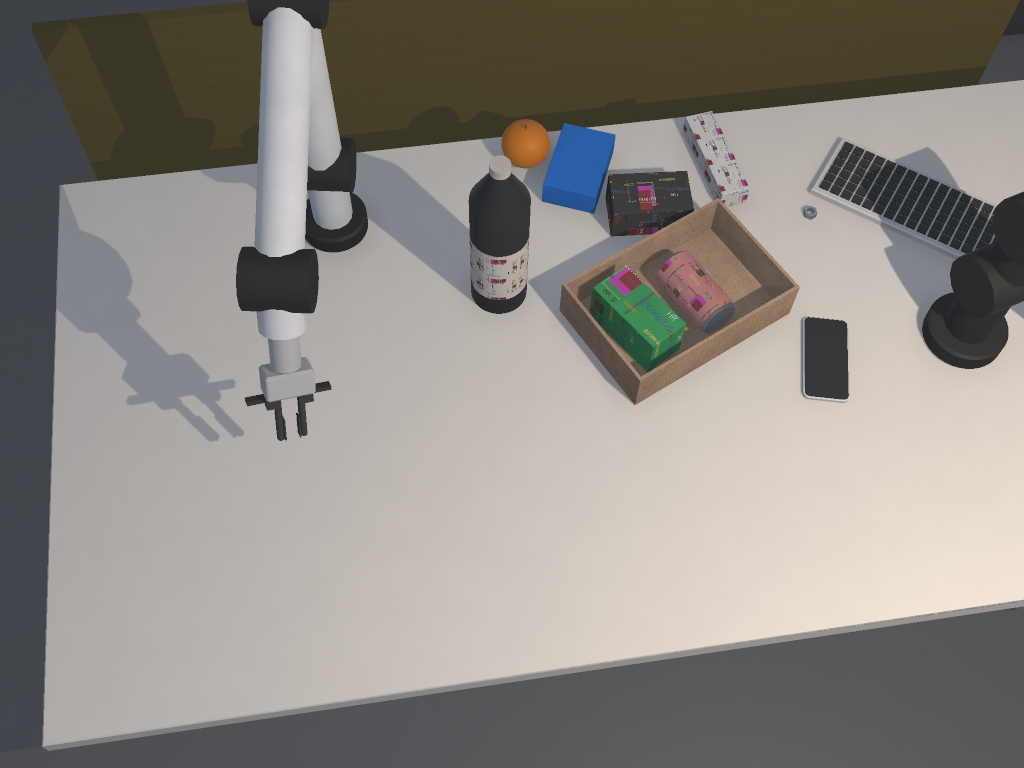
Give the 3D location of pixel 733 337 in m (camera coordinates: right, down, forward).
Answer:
(0.336, -0.070, 1.846)

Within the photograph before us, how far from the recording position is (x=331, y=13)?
2.06 metres

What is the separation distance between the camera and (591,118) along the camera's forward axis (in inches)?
94.32

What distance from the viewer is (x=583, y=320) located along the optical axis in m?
1.84

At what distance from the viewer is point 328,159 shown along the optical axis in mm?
1783

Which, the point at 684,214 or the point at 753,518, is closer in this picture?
the point at 753,518

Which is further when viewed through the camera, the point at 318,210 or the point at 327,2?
the point at 318,210

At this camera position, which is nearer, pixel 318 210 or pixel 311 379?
pixel 311 379

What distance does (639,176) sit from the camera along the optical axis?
77.02 inches

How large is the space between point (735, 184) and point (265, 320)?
2.767ft

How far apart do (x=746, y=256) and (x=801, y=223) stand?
0.450 ft

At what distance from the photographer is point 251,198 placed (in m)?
2.00

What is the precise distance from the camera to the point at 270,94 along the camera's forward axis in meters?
1.50

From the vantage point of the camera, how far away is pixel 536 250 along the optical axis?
6.429 feet

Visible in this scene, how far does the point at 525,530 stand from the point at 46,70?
2286 mm

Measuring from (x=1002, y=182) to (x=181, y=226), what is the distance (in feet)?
4.47

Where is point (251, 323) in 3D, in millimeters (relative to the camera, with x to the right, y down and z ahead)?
(-403, -94, 1885)
